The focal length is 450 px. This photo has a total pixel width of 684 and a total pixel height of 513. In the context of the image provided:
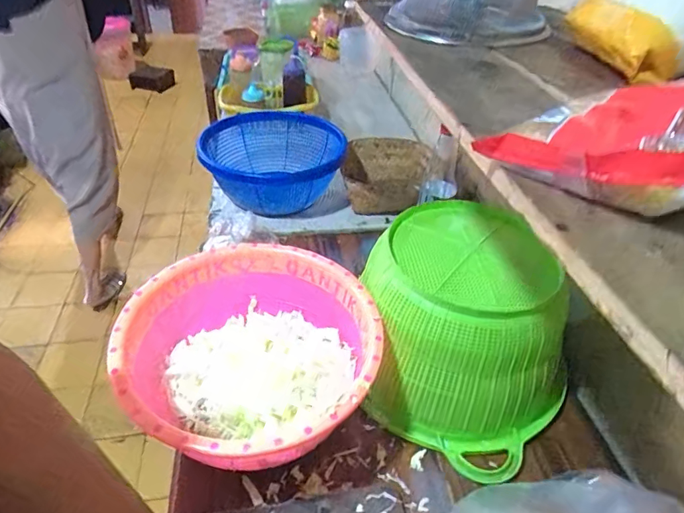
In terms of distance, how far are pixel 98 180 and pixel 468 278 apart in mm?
1279

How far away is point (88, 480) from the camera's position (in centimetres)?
34.2

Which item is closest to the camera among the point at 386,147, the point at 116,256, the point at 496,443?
the point at 496,443

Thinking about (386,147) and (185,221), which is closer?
(386,147)

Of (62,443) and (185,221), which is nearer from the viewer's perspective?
(62,443)

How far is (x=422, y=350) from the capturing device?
56.5cm

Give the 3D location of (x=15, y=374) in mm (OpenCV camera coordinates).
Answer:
(-237, 85, 323)

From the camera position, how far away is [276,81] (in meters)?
1.31

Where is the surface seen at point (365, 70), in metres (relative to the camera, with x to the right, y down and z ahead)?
(0.094, -0.742, 1.804)

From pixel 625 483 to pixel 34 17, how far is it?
1.65 metres

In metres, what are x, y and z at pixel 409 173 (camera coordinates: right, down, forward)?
(0.162, -0.198, 1.089)

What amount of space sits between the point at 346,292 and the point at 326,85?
1.09 meters

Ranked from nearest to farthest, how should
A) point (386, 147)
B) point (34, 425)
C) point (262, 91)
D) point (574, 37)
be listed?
point (34, 425) → point (574, 37) → point (386, 147) → point (262, 91)

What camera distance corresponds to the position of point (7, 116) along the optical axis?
1.35 m

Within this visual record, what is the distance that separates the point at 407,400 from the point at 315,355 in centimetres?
13.6

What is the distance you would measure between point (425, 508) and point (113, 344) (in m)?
0.42

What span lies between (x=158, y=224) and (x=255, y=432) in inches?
69.08

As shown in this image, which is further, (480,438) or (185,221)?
(185,221)

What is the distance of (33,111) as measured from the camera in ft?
4.30

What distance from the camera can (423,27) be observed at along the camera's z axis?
19.79 inches

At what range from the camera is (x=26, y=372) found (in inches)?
12.91

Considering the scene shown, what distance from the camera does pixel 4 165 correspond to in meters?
2.09

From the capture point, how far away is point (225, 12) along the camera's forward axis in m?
2.42
